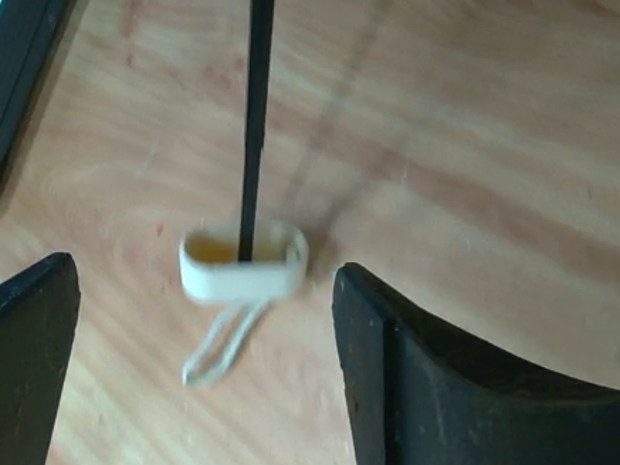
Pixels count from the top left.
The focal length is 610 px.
Input: Looking at this photo, what's the depth of pixel (368, 377)? Answer in a sentence.
Output: The camera is 0.113 m from pixel (368, 377).
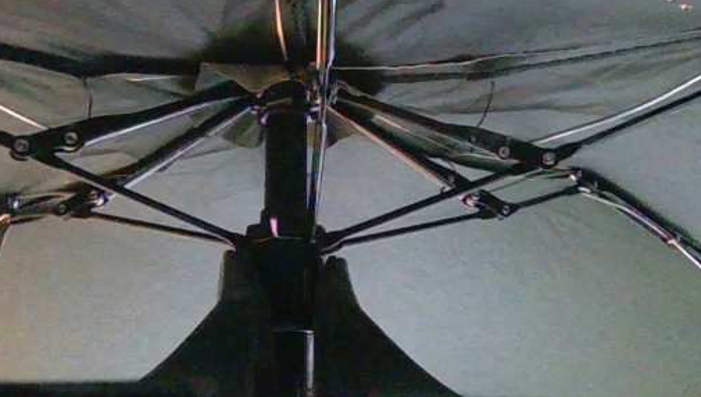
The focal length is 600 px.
Input: Looking at this photo, what's the depth of pixel (546, 157)? Answer in a sentence.
Output: The camera is 0.237 m from pixel (546, 157).
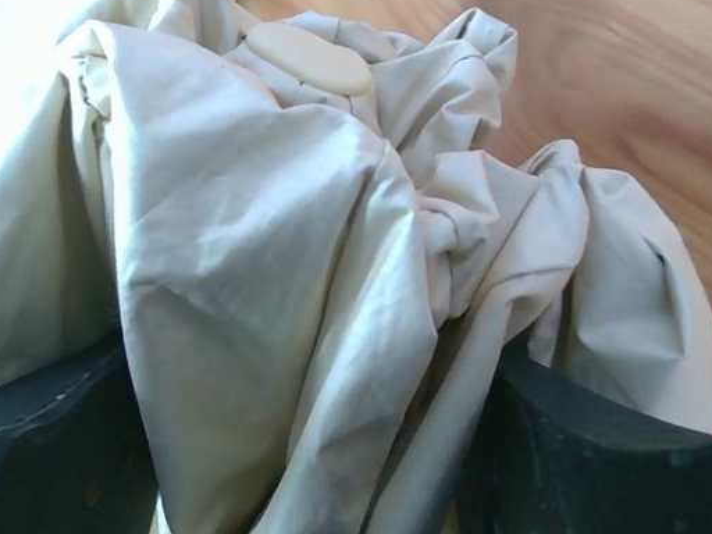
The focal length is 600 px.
Input: Looking at this photo, what's the depth of pixel (658, 88)? Answer in a sentence.
Output: The camera is 0.201 m from pixel (658, 88).
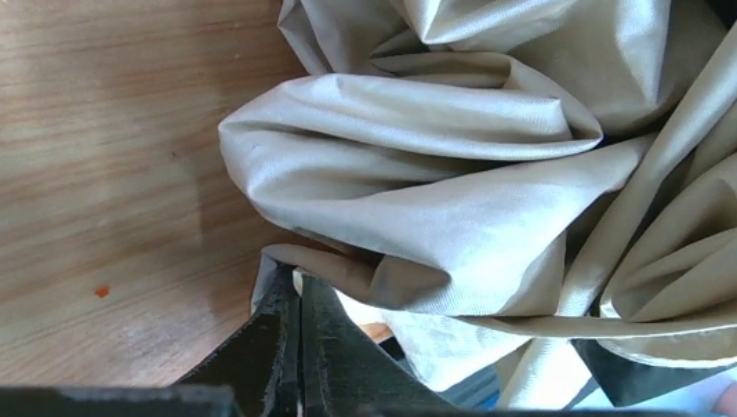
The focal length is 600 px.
Input: Looking at this photo, what's the depth of pixel (538, 350)? Answer in a sentence.
Output: The camera is 0.149 m from pixel (538, 350).
